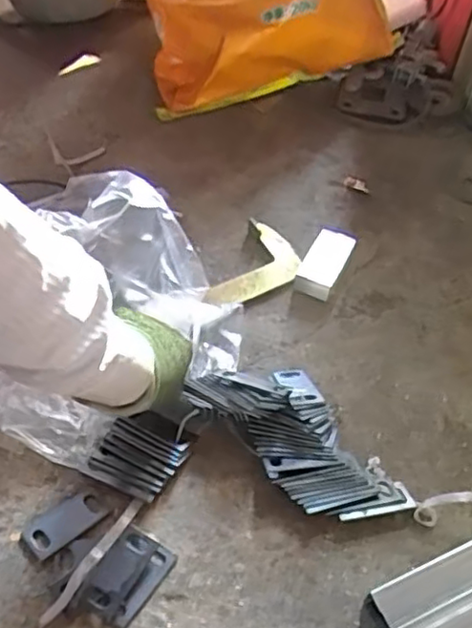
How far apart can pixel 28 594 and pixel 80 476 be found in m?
0.133

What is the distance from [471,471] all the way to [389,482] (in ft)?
0.347

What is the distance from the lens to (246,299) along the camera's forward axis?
0.875 m

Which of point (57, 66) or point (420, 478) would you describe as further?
point (57, 66)

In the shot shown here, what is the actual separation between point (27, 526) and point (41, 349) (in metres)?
0.290

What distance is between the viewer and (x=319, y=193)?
104.2 cm

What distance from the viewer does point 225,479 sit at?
0.701 meters

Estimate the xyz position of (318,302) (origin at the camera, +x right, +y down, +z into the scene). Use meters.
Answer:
(0.113, -0.014, 0.889)

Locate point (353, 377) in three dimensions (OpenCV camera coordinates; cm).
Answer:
(14.6, 8.0, 79.6)

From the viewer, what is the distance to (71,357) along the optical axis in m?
0.487

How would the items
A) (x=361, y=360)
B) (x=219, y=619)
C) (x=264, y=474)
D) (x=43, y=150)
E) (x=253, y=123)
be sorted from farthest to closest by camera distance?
(x=253, y=123) > (x=43, y=150) > (x=361, y=360) > (x=264, y=474) > (x=219, y=619)

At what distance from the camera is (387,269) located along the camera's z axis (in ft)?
3.084

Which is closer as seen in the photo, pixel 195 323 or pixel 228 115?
pixel 195 323

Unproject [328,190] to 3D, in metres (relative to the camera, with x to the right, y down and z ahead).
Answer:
(0.145, -0.190, 1.045)

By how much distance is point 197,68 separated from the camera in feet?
3.571

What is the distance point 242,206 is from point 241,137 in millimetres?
165

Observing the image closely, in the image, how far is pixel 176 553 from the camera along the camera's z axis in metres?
0.644

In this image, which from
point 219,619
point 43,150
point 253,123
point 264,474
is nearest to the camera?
point 219,619

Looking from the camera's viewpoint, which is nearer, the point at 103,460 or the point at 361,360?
the point at 103,460

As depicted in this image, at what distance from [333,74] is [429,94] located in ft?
0.572

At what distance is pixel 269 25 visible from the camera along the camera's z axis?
3.456 ft

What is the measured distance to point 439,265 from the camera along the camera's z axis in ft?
3.118

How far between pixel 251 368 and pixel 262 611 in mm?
301
